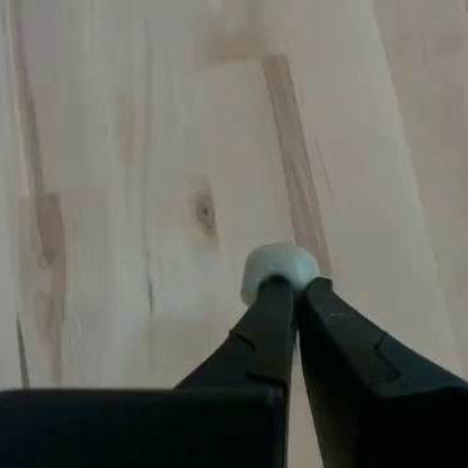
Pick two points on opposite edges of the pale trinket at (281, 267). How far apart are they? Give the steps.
Actual size ~ 1.9 cm
Opposite edges: (242, 279), (315, 258)
Size in the image = sqrt((315 - 242)**2 + (279 - 258)**2) = 76 px
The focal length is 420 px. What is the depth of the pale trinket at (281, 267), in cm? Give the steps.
Depth = focal length * actual size / size in the image = 420 * 1.9 / 76 = 10.5 cm
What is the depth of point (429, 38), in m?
0.194
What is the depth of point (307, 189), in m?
0.182
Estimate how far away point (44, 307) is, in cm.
17.3
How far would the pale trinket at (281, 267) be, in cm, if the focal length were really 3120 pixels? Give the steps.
Depth = focal length * actual size / size in the image = 3120 * 1.9 / 76 = 78.0 cm
